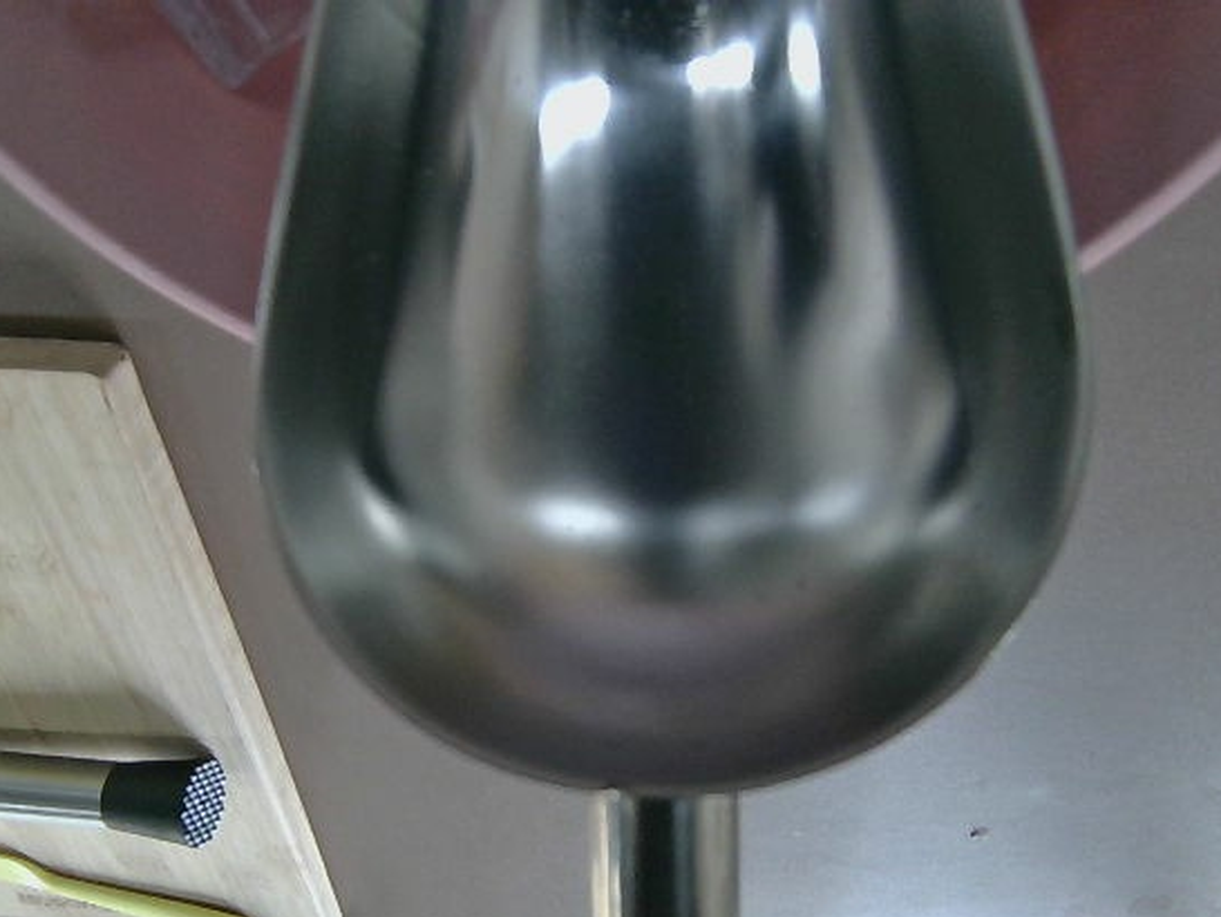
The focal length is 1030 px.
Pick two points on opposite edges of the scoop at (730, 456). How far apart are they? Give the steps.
Real span ≈ 10.3 cm
Edges: (262, 456), (1078, 456)
Span in pixels = 1078 − 262 = 816 px
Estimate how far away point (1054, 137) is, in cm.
15.2
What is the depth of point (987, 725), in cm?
34.9
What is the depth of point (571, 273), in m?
0.117
